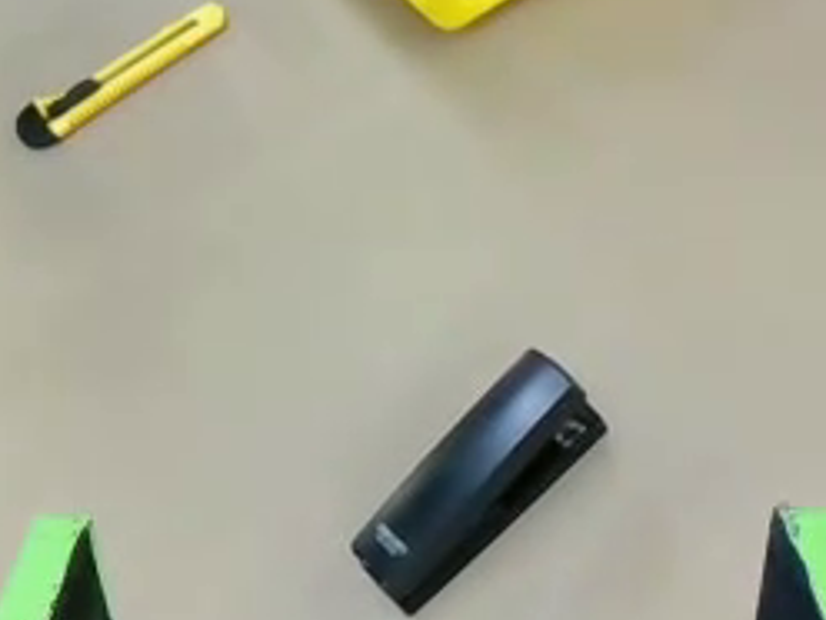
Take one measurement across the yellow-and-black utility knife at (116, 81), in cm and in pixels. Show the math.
Physical size ~ 14.4 cm
Edge pixels: (22, 135), (228, 19)
Size in the image = sqrt((228 - 22)**2 + (135 - 19)**2) = 236 px
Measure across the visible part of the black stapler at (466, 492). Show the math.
Physical size ~ 11.3 cm
Edge pixels: (376, 583), (574, 385)
Size in the image = sqrt((574 - 376)**2 + (583 - 385)**2) = 280 px
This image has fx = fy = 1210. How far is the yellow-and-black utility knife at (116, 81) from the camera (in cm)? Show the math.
Distance = focal length * physical size / size in the image = 1210 * 14.4 / 236 = 73.8 cm
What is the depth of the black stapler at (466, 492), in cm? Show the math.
Distance = focal length * physical size / size in the image = 1210 * 11.3 / 280 = 48.8 cm
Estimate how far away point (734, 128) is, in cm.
60.2
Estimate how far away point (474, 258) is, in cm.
58.7
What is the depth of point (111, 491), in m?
0.55
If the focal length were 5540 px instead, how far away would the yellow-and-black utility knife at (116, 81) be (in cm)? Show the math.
Distance = focal length * physical size / size in the image = 5540 * 14.4 / 236 = 338.0 cm
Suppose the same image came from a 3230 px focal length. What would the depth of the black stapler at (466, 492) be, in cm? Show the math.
Distance = focal length * physical size / size in the image = 3230 * 11.3 / 280 = 130.4 cm
